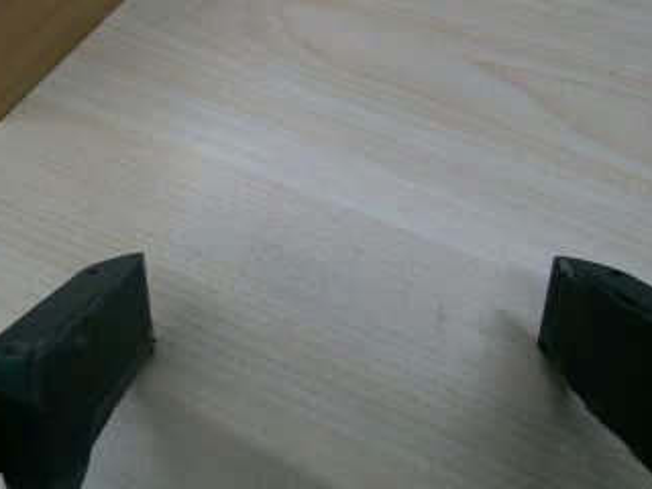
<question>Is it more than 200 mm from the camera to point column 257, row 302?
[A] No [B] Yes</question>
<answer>A</answer>
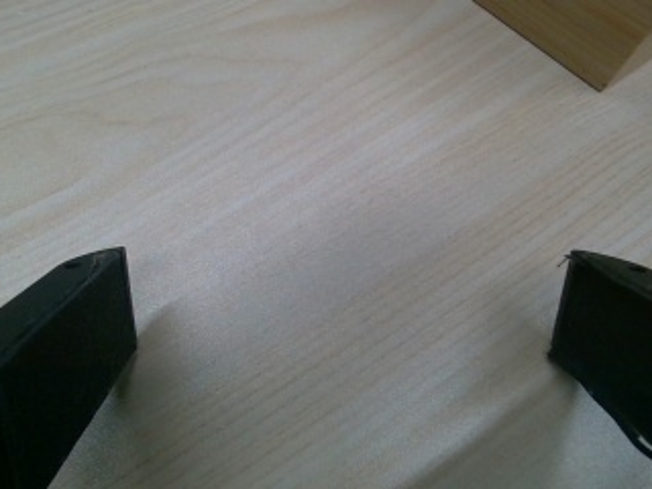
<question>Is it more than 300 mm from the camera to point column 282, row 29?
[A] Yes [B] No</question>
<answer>B</answer>
